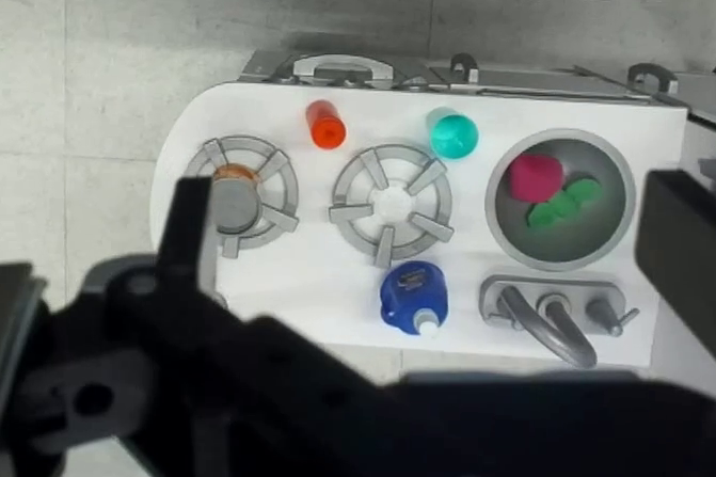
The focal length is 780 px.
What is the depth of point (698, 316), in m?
0.13
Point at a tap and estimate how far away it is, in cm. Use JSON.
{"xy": [536, 326], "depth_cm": 81.8}
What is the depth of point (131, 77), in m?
1.35
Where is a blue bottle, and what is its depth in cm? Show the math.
Pixel: (414, 296)
Endpoints: (411, 261), (416, 335)
Apparent span = √((416 - 411)² + (335 - 261)²) = 74 px
Real span ≈ 8.1 cm
Depth = focal length × real span / apparent span = 780 × 8.1 / 74 = 85.4 cm
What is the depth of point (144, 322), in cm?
10.1
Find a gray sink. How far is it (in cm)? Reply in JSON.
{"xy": [584, 239], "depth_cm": 86.8}
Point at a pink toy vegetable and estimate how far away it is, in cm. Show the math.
Pixel: (536, 177)
Endpoints: (508, 178), (563, 178)
Apparent span = 563 - 508 = 55 px
Real span ≈ 6.1 cm
Depth = focal length × real span / apparent span = 780 × 6.1 / 55 = 86.5 cm
